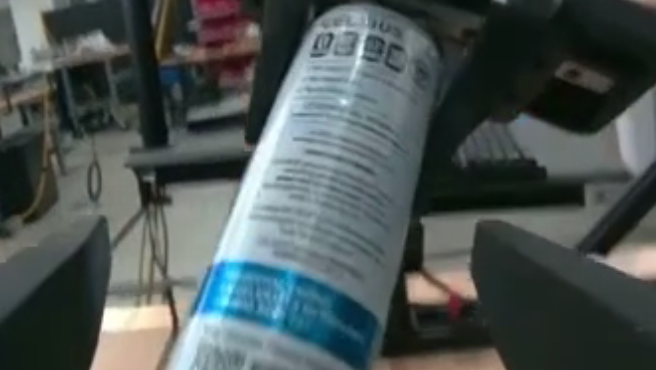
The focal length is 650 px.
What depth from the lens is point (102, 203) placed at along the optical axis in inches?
160.49

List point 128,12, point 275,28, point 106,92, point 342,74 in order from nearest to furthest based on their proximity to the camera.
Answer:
point 342,74
point 275,28
point 128,12
point 106,92

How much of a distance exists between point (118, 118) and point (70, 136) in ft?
1.450

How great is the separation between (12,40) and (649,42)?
5465 mm

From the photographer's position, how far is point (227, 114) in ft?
4.054

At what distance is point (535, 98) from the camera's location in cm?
26.0

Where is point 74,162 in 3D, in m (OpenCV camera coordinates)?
(-2.051, -0.178, 4.974)

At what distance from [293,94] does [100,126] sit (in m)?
5.712

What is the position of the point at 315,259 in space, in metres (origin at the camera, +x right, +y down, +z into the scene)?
(-0.004, 0.018, 0.163)

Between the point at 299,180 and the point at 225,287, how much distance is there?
0.037 metres

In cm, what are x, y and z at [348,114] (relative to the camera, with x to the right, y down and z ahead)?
(0.5, -2.1, 19.3)

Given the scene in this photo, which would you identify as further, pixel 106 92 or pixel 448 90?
pixel 106 92

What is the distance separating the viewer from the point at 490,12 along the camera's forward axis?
0.238 metres

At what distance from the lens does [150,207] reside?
1193 mm

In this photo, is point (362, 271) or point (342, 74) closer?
point (362, 271)

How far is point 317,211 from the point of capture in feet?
0.561

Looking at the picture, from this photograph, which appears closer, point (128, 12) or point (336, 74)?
point (336, 74)

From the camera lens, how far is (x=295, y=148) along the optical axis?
18.5 cm

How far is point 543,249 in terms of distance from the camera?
0.318 ft

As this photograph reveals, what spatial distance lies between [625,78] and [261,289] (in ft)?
0.529

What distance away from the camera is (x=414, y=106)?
0.210m

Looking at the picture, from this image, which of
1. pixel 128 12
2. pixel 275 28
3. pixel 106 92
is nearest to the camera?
pixel 275 28

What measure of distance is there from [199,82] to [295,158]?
18.671 feet
